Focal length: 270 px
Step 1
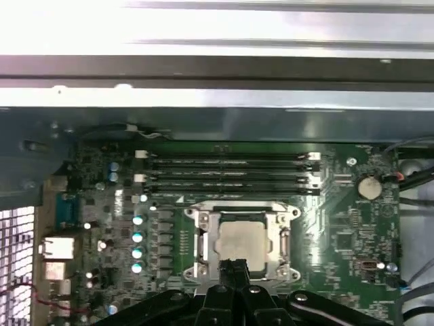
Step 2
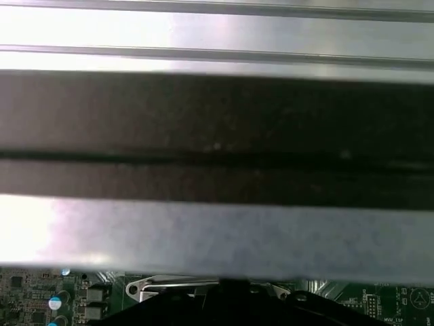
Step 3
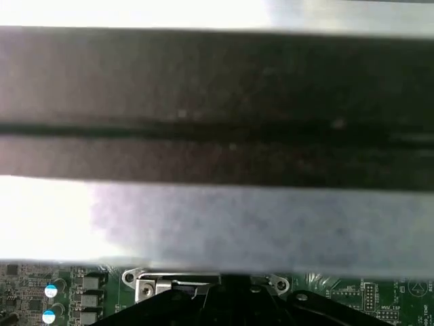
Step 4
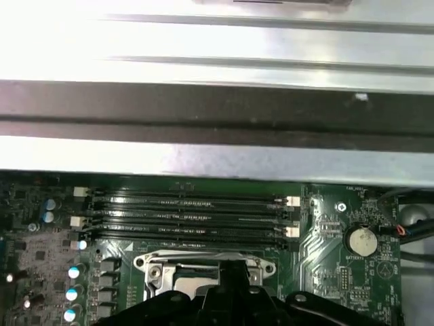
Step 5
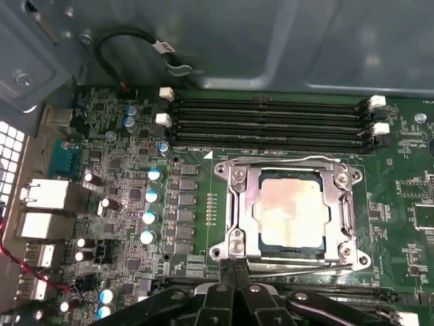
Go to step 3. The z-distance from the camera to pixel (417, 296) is 0.164 m.
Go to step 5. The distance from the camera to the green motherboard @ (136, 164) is 0.191 m.
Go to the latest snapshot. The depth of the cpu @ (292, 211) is 0.172 m.
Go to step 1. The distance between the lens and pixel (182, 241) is 0.240 m.
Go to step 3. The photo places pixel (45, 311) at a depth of 0.157 m.
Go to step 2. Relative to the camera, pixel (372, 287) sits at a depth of 0.167 m.
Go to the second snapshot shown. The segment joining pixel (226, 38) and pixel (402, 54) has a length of 0.136 m.
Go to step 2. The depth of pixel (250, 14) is 0.210 m.
